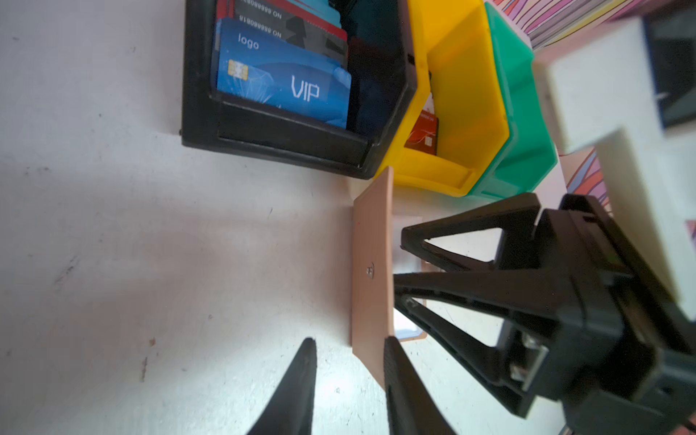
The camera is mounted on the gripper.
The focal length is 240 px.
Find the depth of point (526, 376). 4.0 inches
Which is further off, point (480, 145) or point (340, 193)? point (480, 145)
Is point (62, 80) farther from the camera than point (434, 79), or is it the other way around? point (434, 79)
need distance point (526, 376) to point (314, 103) 7.3 inches
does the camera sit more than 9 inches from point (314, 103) no
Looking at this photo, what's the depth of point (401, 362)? 3.1 inches
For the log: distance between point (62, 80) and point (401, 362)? 7.7 inches
